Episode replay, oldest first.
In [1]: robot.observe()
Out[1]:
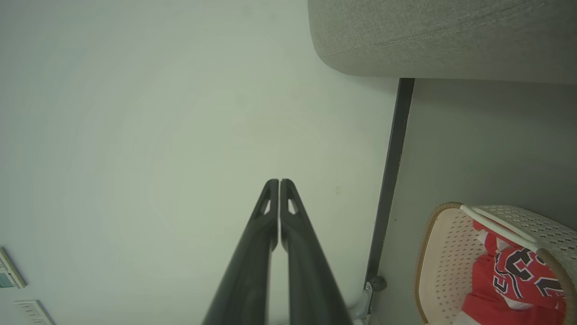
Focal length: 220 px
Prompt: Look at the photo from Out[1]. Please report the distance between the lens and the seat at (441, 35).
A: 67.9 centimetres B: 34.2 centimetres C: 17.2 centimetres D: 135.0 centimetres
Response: C: 17.2 centimetres

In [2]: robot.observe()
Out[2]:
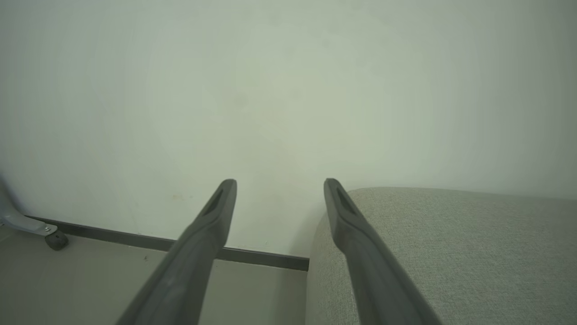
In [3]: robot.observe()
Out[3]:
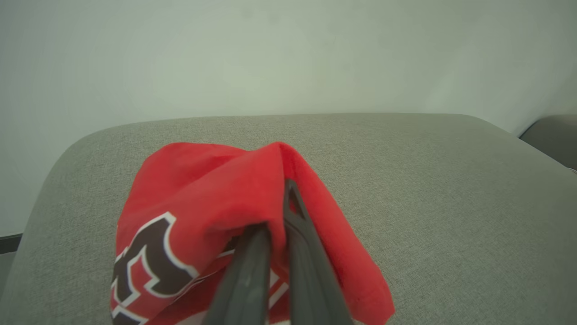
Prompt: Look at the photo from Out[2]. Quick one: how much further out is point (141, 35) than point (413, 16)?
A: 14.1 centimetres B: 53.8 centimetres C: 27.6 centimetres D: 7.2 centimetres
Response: D: 7.2 centimetres

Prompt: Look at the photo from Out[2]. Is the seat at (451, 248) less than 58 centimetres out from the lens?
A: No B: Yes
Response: B: Yes

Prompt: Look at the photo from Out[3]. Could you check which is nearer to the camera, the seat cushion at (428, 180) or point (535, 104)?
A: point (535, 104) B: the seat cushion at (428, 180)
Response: B: the seat cushion at (428, 180)

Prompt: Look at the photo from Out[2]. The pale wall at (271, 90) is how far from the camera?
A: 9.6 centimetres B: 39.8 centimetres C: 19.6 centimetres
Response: B: 39.8 centimetres

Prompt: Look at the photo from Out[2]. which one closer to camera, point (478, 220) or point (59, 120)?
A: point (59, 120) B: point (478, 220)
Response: B: point (478, 220)

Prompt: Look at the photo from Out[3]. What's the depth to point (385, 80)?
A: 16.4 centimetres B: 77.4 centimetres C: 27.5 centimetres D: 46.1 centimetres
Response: D: 46.1 centimetres

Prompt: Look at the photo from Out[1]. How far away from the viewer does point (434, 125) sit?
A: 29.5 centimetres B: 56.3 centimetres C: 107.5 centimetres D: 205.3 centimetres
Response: B: 56.3 centimetres

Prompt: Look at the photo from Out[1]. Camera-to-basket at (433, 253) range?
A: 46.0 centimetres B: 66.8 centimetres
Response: A: 46.0 centimetres

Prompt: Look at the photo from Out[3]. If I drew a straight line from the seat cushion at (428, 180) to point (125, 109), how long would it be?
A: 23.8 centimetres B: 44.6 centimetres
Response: B: 44.6 centimetres

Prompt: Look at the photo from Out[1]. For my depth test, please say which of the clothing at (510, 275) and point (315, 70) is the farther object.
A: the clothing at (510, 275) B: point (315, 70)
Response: B: point (315, 70)

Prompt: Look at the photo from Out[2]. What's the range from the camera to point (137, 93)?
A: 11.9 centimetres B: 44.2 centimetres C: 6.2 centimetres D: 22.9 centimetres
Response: B: 44.2 centimetres

